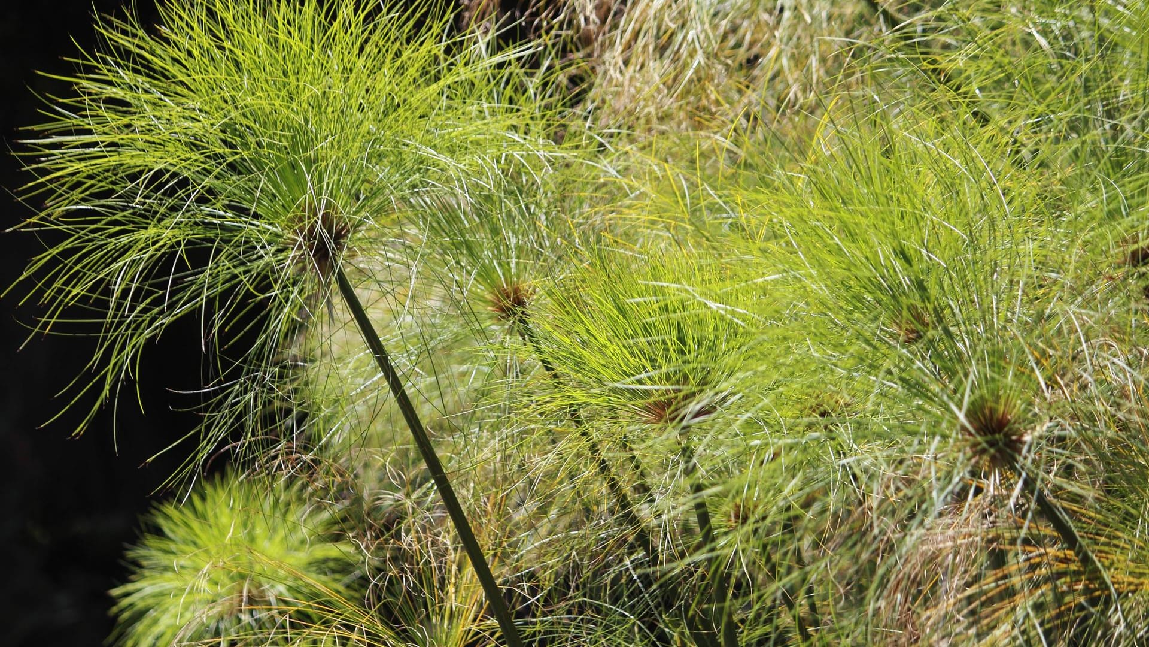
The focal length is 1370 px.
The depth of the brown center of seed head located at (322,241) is 38.8 inches.
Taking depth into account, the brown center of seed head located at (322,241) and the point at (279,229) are 1.2 inches apart.
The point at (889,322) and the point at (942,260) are 2.0 inches apart.
